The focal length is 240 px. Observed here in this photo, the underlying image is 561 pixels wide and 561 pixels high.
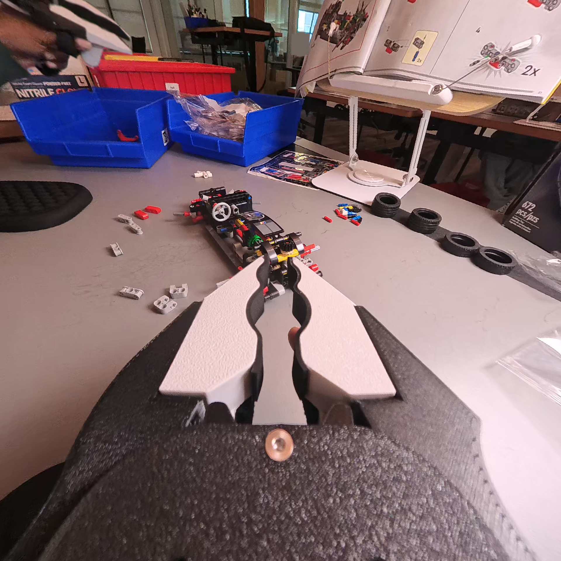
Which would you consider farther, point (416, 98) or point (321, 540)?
point (416, 98)

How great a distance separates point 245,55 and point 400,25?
3264mm

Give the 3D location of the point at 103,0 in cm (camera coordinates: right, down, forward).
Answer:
(-372.7, -590.9, 496.6)

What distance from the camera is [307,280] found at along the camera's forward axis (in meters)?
0.11

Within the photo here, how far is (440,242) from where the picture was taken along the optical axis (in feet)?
1.14

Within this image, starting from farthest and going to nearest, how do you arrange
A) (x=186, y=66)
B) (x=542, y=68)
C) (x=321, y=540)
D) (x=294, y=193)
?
1. (x=186, y=66)
2. (x=294, y=193)
3. (x=542, y=68)
4. (x=321, y=540)

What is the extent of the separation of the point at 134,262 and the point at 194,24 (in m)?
4.13

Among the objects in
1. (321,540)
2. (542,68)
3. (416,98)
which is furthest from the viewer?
(416,98)

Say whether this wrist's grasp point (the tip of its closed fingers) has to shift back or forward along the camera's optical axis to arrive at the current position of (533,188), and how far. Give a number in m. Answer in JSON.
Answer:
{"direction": "forward", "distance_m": 0.196}

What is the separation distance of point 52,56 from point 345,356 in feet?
2.06

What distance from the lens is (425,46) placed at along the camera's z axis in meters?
0.32

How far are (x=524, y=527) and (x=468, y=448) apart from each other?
0.535ft

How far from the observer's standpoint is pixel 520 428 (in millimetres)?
171

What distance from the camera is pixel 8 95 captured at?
0.77m

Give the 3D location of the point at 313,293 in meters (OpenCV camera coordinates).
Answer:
(0.014, 0.005, 0.102)

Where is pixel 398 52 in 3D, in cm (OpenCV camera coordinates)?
(16.7, -32.5, 33.5)

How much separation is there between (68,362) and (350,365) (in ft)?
0.75

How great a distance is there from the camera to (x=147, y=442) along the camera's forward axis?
5.3 cm

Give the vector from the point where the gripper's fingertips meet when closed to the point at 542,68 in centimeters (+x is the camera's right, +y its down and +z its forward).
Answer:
(28.8, -21.8, 10.6)

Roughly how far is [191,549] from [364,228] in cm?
37.7

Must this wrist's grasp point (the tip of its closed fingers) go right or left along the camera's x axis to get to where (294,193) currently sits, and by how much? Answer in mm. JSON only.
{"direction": "right", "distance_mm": 26}

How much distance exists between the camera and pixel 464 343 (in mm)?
221

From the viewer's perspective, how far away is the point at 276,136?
1.917 ft

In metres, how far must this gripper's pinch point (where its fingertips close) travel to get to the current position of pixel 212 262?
0.16

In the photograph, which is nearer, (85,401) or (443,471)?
(443,471)

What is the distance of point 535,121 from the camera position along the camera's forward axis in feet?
3.66

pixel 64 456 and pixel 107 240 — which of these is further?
pixel 107 240
